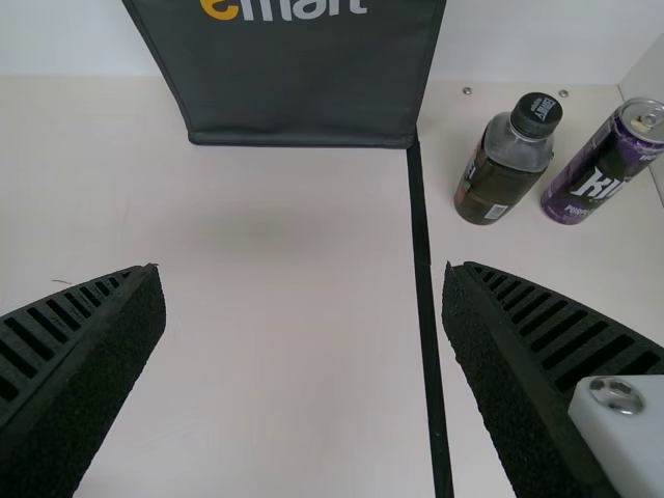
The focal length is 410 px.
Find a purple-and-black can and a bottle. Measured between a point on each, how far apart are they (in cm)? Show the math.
Purple-and-black can: pixel (628, 142), depth: about 36.8 cm
Bottle: pixel (513, 155), depth: about 38.2 cm
Difference across the image: about 10.0 cm
Depth difference = 38.2 - 36.8 = 1.4 cm
Total distance = sqrt(difference across the image^2 + depth difference^2) = sqrt(10.0^2 + 1.4^2) = 10.1 cm
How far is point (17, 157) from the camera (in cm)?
53.1
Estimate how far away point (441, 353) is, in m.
0.430
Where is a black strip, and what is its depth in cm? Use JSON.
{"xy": [441, 462], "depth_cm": 38.6}
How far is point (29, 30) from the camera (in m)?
0.532
